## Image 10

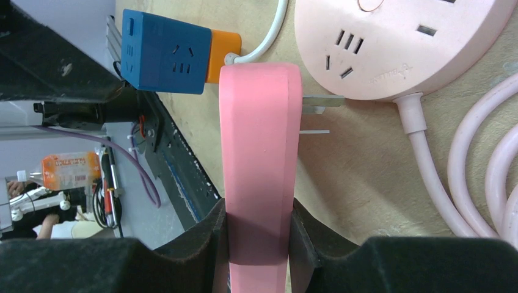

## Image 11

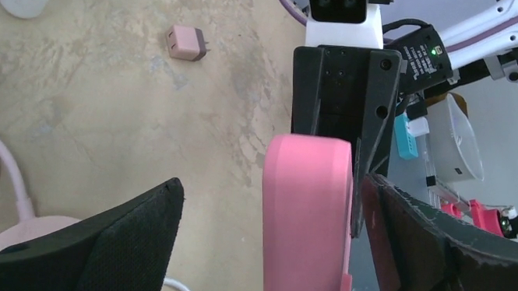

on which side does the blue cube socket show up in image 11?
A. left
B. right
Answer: B
